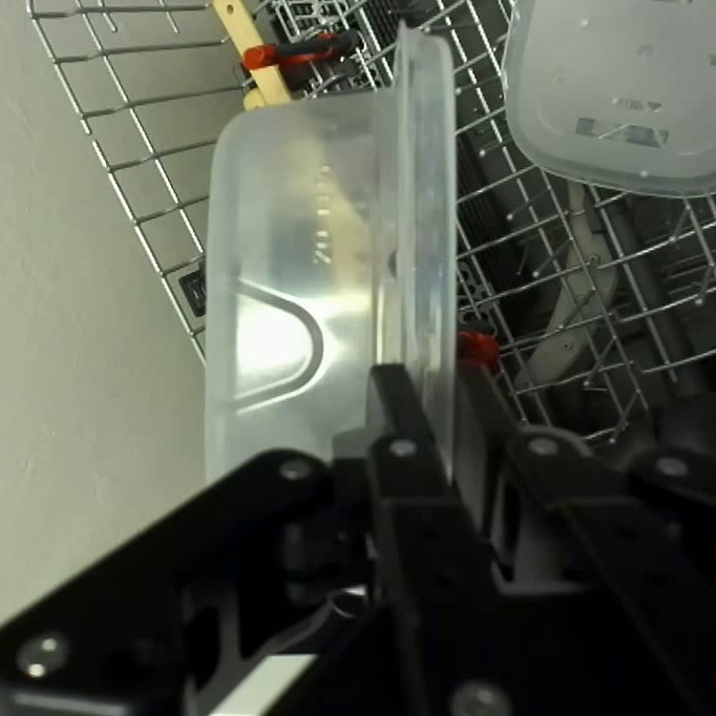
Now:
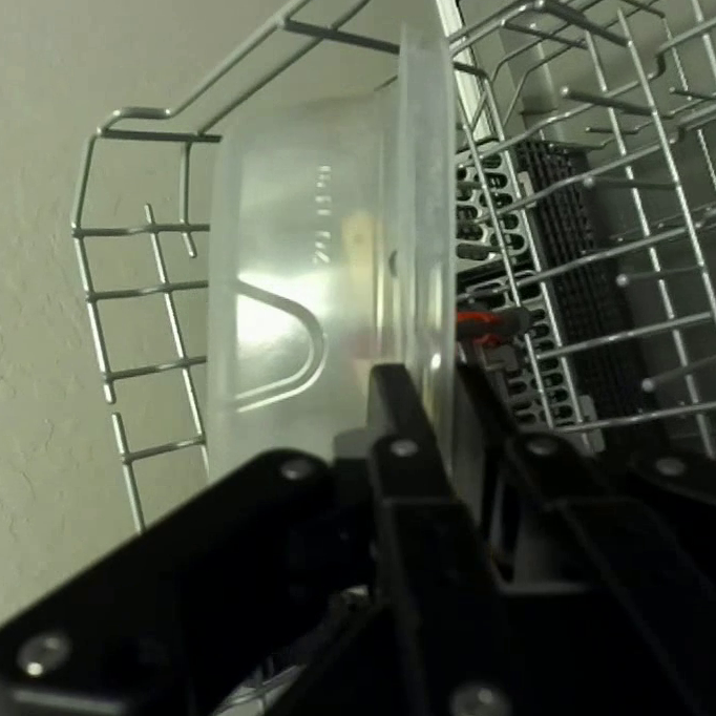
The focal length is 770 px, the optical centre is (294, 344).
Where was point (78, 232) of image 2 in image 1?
[34, 15]
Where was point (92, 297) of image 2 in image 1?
[58, 61]
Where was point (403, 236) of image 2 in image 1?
moved
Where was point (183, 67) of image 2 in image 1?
out of view
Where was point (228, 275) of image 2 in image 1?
moved
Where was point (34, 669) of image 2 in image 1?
on the gripper
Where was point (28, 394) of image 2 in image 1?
[5, 171]
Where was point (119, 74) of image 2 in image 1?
out of view
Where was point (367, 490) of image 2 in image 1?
on the gripper
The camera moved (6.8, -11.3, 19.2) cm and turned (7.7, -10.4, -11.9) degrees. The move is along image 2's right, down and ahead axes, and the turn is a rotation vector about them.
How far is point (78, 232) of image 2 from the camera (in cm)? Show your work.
In image 1: (34, 15)
Lens distortion: small
Corrected for the turn = (34, 15) rotated by (-7.7, 10.4, 11.9) degrees = (246, 112)
Shift in x = 246 − 78 = 168 px
Pixels from centre = 246 − 294 = -48 px
Depth = (focal length × move right − pixels from centre × move ahead) / shift = (770 × 6.8 − (-48) × 19.2) / 168 = (5236 − (-921.6)) / 168 = 6157.6 / 168 = 36.7 cm
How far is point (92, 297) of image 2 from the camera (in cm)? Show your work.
In image 1: (58, 61)
Lens distortion: small
Corrected for the turn = (58, 61) rotated by (-7.7, 10.4, 11.9) degrees = (258, 155)
Shift in x = 258 − 92 = 166 px
Pixels from centre = 258 − 294 = -36 px
Depth = (focal length × move right − pixels from centre × move ahead) / shift = (770 × 6.8 − (-36) × 19.2) / 166 = (5236 − (-691.2)) / 166 = 5927.2 / 166 = 35.7 cm
